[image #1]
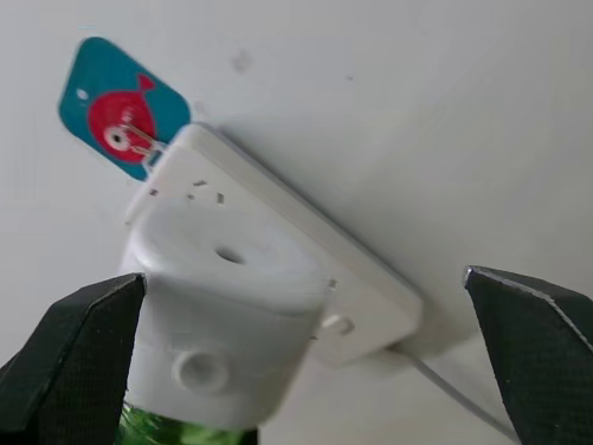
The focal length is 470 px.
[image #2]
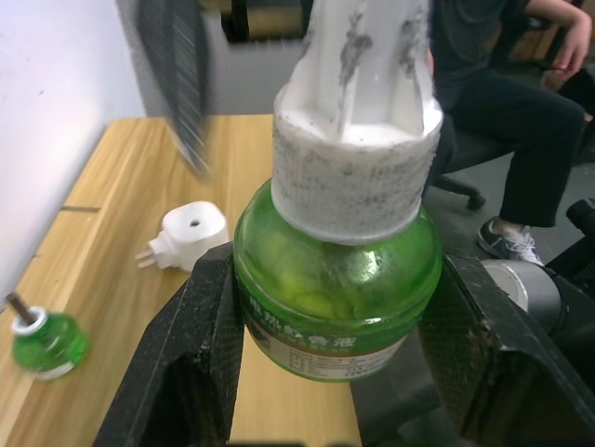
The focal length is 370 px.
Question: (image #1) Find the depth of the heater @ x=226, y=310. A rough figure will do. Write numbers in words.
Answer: ten centimetres

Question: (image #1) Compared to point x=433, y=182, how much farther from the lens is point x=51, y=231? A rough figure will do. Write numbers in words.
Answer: seven centimetres

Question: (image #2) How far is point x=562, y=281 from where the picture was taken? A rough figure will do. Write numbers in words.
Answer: thirty-one centimetres

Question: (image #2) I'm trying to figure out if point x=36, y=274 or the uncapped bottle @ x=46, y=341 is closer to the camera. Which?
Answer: the uncapped bottle @ x=46, y=341

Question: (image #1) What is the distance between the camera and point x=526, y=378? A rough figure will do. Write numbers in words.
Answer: eight centimetres

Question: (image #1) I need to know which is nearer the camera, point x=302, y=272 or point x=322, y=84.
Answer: point x=302, y=272

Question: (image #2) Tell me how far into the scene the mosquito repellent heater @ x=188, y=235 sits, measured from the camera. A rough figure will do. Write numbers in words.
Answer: thirty-two centimetres

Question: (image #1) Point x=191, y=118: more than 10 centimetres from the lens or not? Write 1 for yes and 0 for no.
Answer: 1

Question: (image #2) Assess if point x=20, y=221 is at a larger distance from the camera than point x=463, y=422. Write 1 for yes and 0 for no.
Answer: 1

